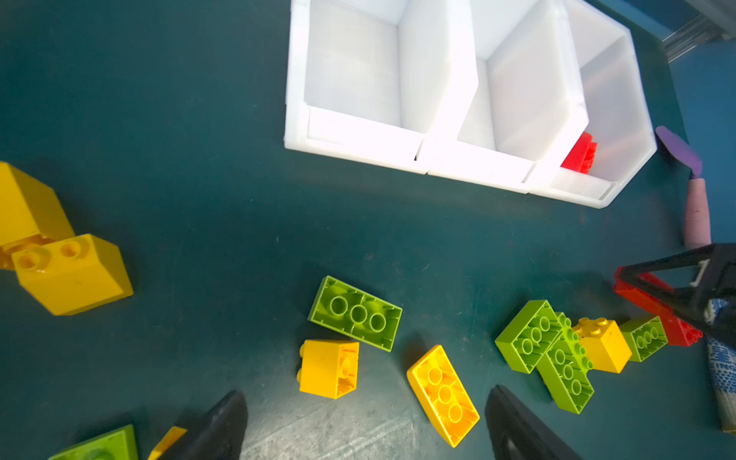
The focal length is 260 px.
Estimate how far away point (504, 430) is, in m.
0.08
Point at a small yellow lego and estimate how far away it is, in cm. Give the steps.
Pixel: (602, 337)
Edge pixels: (586, 353), (622, 334)
Apparent size = √((622 − 586)² + (353 − 334)²) = 41 px
Actual size ≈ 4.0 cm
Distance = focal length × actual size / apparent size = 260 × 4.0 / 41 = 25.4 cm
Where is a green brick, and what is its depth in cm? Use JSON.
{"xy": [351, 312], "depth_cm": 18.6}
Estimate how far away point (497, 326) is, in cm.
25.5
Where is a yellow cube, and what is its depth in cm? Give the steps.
Pixel: (73, 273)
Edge pixels: (62, 241), (83, 311)
Apparent size = √((83 − 62)² + (311 − 241)²) = 73 px
Actual size ≈ 3.8 cm
Distance = focal length × actual size / apparent size = 260 × 3.8 / 73 = 13.5 cm
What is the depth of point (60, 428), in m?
0.14
